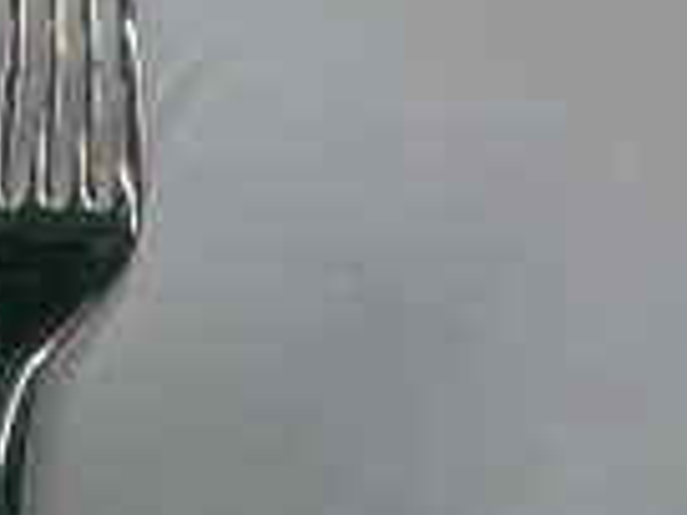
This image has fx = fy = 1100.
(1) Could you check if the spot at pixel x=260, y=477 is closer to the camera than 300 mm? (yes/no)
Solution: Yes.
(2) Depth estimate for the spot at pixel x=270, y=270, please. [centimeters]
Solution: 16.3 cm.
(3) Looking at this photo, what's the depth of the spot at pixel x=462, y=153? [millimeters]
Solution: 177 mm.
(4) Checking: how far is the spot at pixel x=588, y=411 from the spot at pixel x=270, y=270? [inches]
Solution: 2.0 in.
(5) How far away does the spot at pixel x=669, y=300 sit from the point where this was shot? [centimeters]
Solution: 16.0 cm.
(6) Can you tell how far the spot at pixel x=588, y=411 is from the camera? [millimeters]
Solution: 149 mm.
